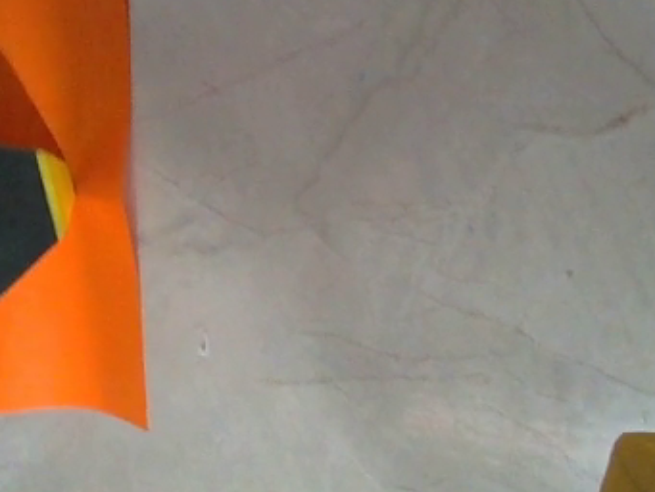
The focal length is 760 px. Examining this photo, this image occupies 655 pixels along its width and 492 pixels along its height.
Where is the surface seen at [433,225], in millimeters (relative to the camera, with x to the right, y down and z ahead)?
(28, -6, 210)

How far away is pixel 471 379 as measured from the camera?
0.212m

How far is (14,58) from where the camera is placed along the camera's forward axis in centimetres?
29.0

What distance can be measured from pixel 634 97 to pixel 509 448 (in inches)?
3.71

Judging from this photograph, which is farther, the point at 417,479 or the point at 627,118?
the point at 417,479

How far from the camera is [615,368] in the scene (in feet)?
0.620

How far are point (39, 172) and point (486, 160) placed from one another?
167mm

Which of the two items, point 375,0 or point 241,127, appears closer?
point 375,0

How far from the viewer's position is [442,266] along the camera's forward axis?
0.211 meters

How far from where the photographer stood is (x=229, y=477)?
0.279 metres

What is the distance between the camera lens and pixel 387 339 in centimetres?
22.6

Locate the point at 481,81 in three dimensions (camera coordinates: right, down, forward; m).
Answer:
(0.038, -0.041, 0.194)

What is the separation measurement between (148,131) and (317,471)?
13.3 centimetres

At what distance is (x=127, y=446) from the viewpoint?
31.4 centimetres

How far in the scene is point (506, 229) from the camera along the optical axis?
19.8 cm

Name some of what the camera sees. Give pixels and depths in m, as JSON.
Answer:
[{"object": "sheet", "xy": [66, 310], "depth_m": 0.311}]

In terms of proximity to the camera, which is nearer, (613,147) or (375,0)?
(613,147)

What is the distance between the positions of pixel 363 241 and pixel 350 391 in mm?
48
